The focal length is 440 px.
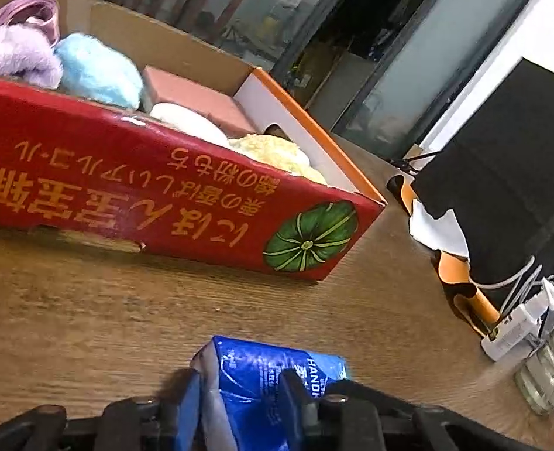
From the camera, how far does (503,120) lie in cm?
61.4

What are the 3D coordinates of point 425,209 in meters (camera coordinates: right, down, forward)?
(0.229, -0.028, 0.651)

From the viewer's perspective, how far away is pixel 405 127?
2.726m

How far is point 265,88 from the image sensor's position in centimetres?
38.5

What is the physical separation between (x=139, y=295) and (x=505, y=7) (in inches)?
118.19

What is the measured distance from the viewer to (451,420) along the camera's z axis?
0.088 meters

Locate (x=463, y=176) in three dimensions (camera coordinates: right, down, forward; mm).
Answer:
(294, -82, 646)

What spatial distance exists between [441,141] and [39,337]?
112.18 inches

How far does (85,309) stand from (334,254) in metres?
0.157

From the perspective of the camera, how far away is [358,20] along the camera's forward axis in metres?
3.103

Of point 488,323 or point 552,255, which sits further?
point 552,255

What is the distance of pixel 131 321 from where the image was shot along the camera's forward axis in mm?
174

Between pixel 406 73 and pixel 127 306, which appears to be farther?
pixel 406 73

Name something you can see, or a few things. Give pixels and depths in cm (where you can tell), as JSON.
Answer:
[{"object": "blue tissue pack", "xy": [264, 412], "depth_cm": 14.0}, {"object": "yellow puff", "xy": [273, 154]}, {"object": "blue puff", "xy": [97, 69], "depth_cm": 28.2}, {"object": "red box", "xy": [80, 177], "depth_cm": 16.5}]

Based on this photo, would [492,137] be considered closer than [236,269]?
No

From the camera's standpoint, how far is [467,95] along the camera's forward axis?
102.46 inches

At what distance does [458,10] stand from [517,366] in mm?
2440

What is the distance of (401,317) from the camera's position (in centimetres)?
33.6
